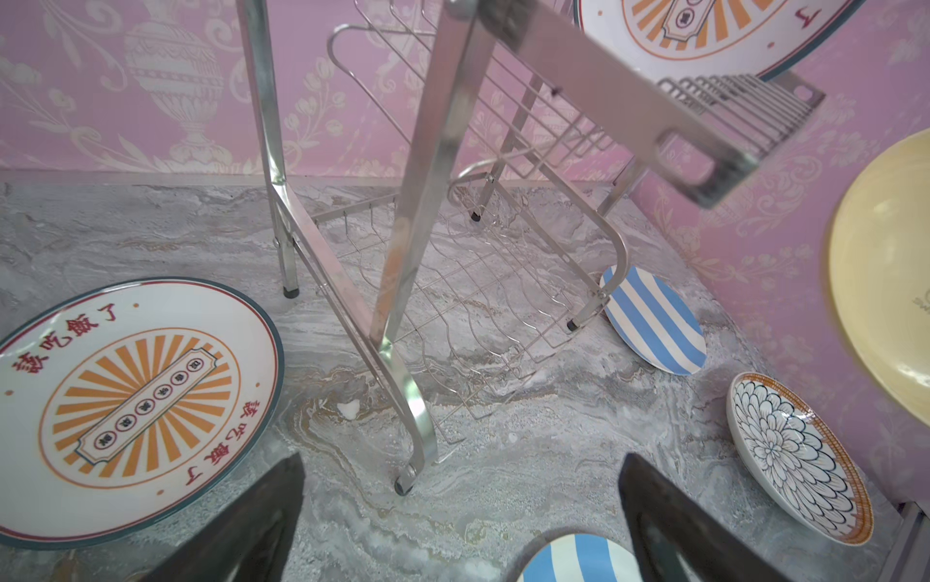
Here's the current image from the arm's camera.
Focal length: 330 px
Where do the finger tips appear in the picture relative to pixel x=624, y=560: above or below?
above
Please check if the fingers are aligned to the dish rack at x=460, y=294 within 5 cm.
no
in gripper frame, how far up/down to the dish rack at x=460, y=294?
12.6 cm down
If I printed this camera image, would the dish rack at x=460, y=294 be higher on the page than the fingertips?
yes
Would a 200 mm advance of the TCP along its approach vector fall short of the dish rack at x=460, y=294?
yes
